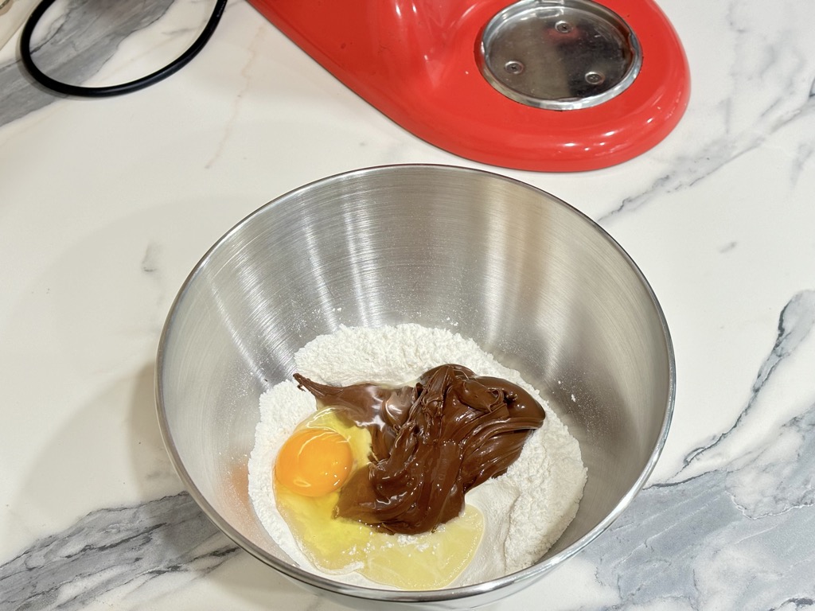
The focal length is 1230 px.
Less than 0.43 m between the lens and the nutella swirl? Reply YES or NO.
NO
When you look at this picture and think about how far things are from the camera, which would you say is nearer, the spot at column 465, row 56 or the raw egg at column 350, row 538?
the raw egg at column 350, row 538
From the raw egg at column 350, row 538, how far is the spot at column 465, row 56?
0.300 m
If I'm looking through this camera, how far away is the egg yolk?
0.577 m
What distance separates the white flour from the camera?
0.626 m
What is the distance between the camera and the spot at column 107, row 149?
0.724 m
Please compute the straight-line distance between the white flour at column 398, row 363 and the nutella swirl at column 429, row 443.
0.069 m
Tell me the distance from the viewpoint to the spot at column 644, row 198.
0.687 m
